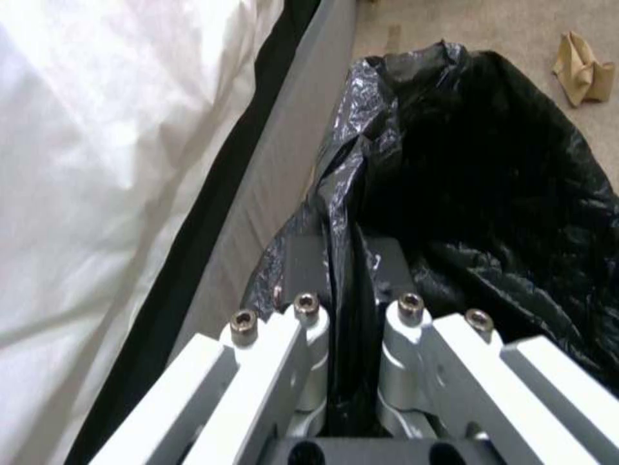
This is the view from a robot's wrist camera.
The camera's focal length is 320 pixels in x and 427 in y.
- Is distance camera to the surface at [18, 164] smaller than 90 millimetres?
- No
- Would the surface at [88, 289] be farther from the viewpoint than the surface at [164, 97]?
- No
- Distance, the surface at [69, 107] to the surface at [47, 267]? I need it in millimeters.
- 81 millimetres
